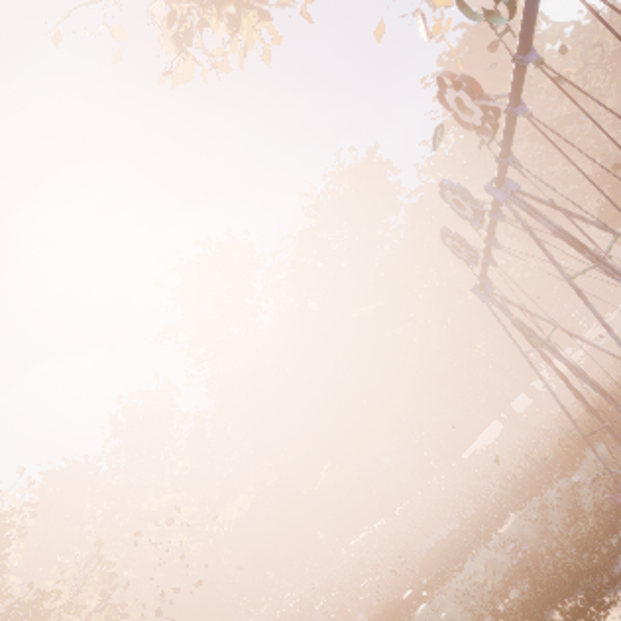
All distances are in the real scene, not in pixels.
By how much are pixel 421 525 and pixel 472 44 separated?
129 ft

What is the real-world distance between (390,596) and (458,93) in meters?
30.9

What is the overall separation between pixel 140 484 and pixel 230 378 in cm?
1583

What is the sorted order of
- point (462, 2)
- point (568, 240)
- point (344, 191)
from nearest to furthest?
point (462, 2)
point (568, 240)
point (344, 191)

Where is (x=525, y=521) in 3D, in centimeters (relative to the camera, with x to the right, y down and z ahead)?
(716, 728, 2310)

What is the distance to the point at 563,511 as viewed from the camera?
70.6 ft

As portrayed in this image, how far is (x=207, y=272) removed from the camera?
7642cm

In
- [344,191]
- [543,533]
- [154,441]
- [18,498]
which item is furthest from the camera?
[344,191]

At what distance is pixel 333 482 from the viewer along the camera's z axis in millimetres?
72399

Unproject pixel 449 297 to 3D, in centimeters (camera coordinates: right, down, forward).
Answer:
(1389, -135, 6905)

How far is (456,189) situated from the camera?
1249cm

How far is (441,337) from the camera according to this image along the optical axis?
6664 cm

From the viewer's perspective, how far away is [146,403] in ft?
224

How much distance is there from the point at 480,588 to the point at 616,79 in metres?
39.4

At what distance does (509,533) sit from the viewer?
75.9ft

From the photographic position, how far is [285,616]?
55.3 m

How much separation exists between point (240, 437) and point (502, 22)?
2579 inches

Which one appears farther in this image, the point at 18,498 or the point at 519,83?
the point at 18,498

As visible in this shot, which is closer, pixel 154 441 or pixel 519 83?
pixel 519 83

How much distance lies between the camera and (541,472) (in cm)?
2583

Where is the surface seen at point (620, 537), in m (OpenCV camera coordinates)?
(6.42, 4.84, 14.60)

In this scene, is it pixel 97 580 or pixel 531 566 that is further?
pixel 97 580

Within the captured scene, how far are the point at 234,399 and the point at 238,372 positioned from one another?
3.33m
